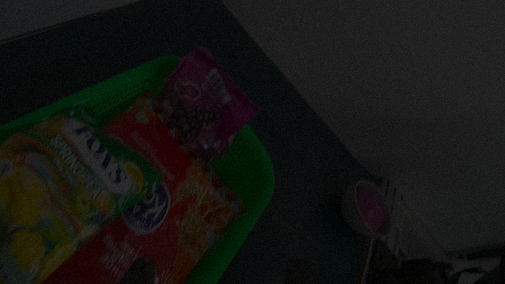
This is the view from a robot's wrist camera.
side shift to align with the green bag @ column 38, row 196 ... left by 15.6 cm
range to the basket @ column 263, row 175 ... 43.5 cm
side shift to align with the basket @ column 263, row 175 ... right by 6.7 cm
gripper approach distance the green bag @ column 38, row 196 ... 11.9 cm
